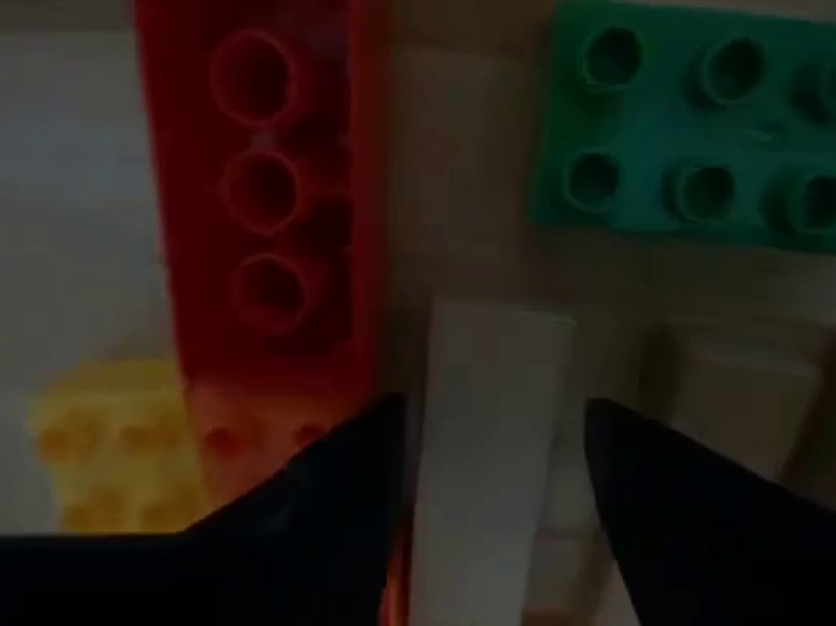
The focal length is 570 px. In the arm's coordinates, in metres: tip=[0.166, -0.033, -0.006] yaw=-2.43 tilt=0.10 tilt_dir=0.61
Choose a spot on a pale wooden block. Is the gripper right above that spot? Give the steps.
Pale wooden block: at (488, 436)
Spot straight below the gripper: (503, 412)
Error right in the image ≈ -0.002 m
Error up in the image ≈ -0.006 m
Image right, in the arm's axes = (cos(yaw), sin(yaw)) = (cos(-2.43), sin(-2.43)) = (-0.757, -0.653)
Image up, in the arm's axes = (-sin(yaw), cos(yaw)) = (0.653, -0.757)
Move = error right × image right + error up × image up = -0.002 × (-0.757, -0.653) + (-0.006) × (0.653, -0.757) = (-0.002, 0.006) m
Goal = tip + move = (0.166, -0.033) + (-0.002, 0.006) = (0.164, -0.027) m
Length of the move = √((-0.002)² + 0.006²) = 0.006 m
Lined up (within 0.02 m)? 0.006 < 0.02, so yes
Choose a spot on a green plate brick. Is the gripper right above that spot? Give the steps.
Green plate brick: at (749, 130)
Spot straight below the gripper: (503, 412)
Error right in the image ≈ 0.034 m
Error up in the image ≈ 0.052 m
Image right, in the arm's axes = (cos(yaw), sin(yaw)) = (cos(-2.43), sin(-2.43)) = (-0.757, -0.653)
Image up, in the arm's axes = (-sin(yaw), cos(yaw)) = (0.653, -0.757)
Move = error right × image right + error up × image up = 0.034 × (-0.757, -0.653) + 0.052 × (0.653, -0.757) = (0.008, -0.062) m
Goal = tip + move = (0.166, -0.033) + (0.008, -0.062) = (0.174, -0.095) m
Length of the move = √(0.008² + (-0.062)²) = 0.063 m
Lined up (within 0.02 m)? 0.063 ≥ 0.02, so no
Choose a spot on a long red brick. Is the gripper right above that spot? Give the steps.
Long red brick: at (271, 208)
Spot straight below the gripper: (503, 412)
Error right in the image ≈ -0.038 m
Error up in the image ≈ 0.040 m
Image right, in the arm's axes = (cos(yaw), sin(yaw)) = (cos(-2.43), sin(-2.43)) = (-0.757, -0.653)
Image up, in the arm's axes = (-sin(yaw), cos(yaw)) = (0.653, -0.757)
Move = error right × image right + error up × image up = -0.038 × (-0.757, -0.653) + 0.040 × (0.653, -0.757) = (0.055, -0.005) m
Goal = tip + move = (0.166, -0.033) + (0.055, -0.005) = (0.221, -0.038) m
Length of the move = √(0.055² + (-0.005)²) = 0.055 m
Lined up (within 0.02 m)? 0.055 ≥ 0.02, so no
